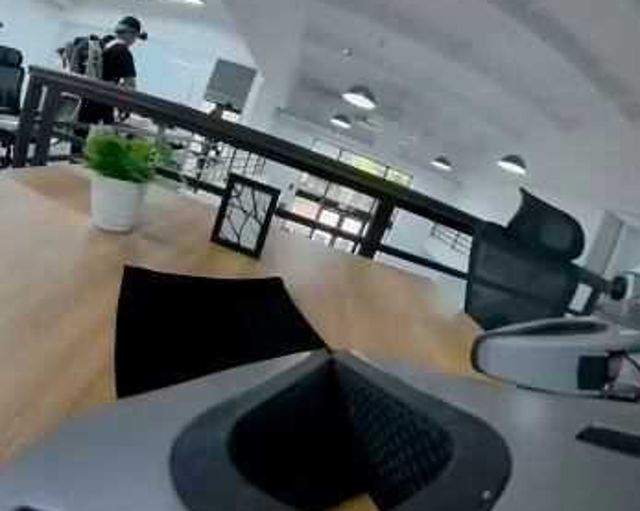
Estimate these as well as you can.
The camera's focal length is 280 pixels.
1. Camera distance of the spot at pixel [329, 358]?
I'd say 0.11 meters.
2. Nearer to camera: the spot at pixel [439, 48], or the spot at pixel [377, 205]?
The spot at pixel [377, 205] sits closer.
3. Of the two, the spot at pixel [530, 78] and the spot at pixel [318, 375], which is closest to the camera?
The spot at pixel [318, 375] is the nearer one.
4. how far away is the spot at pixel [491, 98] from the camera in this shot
About 3.95 meters.
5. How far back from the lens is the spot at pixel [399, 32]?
The depth is 3.32 meters.
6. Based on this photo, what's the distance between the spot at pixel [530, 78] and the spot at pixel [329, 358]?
Just about 5.20 meters.
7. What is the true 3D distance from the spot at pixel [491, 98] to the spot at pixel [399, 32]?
2.06 meters
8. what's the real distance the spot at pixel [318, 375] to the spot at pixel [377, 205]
0.93 meters
